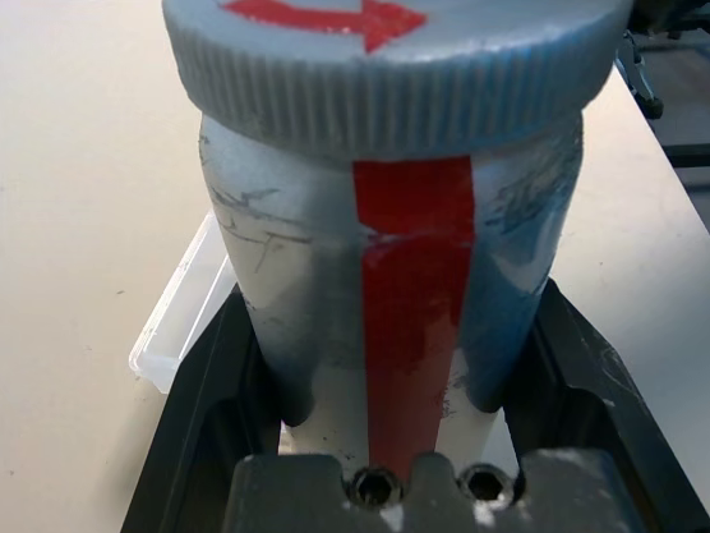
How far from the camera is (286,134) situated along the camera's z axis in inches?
1.98

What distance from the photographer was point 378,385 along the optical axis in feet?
0.243

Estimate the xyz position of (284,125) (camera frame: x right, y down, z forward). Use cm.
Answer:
(-0.7, -1.4, 5.0)

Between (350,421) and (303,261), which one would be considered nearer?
(303,261)

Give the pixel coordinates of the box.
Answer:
(183, 318)

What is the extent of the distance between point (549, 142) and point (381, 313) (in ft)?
0.093

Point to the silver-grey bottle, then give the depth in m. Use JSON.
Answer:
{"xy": [386, 279], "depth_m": 0.060}

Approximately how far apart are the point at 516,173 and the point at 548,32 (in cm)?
1.5

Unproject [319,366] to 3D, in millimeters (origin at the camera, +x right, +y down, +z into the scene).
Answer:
(-5, 15, 75)

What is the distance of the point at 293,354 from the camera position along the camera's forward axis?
0.076 metres

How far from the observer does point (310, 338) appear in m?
0.071

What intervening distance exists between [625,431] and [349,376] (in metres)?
0.038

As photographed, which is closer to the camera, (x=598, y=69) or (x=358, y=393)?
(x=598, y=69)

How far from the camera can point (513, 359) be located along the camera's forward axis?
8.6cm

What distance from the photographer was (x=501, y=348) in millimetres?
78

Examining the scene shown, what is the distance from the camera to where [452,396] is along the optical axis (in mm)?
80

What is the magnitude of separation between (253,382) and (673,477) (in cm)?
6.0

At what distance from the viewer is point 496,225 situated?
0.189ft

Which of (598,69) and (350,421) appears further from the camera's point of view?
(350,421)
